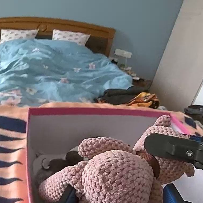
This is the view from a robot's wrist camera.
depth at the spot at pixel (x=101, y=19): 1.9 m.
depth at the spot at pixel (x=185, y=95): 1.9 m.
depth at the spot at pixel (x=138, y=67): 2.3 m.
